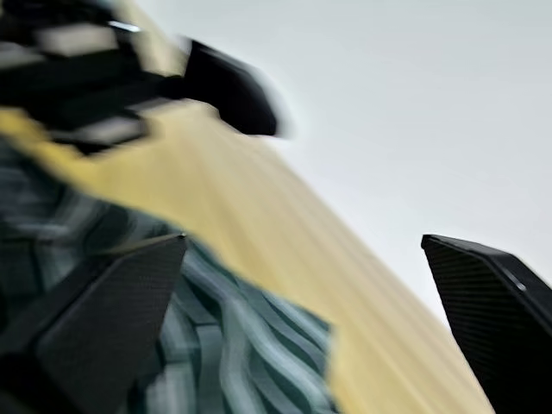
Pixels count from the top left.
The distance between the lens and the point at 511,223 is 53.2 centimeters.
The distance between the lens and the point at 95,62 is 12.5 centimeters.
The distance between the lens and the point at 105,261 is 6.1 centimeters.
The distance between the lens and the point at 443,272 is 8.4 centimeters.
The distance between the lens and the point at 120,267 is 6.2 centimeters.
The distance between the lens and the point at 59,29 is 11.4 centimeters.
